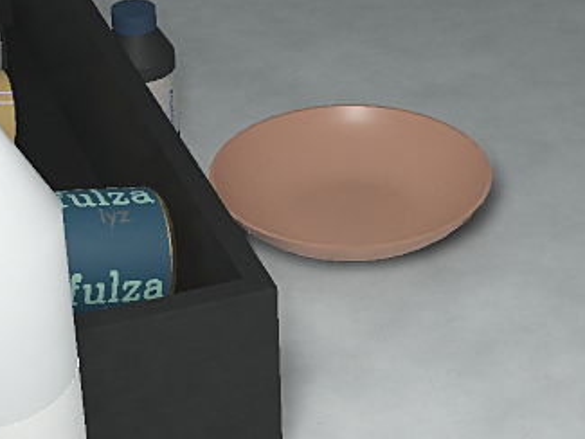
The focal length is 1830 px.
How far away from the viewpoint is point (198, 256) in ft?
3.313

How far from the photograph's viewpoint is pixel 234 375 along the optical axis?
3.081 ft

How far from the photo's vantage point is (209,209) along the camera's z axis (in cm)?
98.5

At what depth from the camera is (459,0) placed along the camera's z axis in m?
1.479

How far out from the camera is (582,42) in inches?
55.58

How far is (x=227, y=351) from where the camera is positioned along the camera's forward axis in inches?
36.61

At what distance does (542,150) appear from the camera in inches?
50.05

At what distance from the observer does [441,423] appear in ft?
3.330
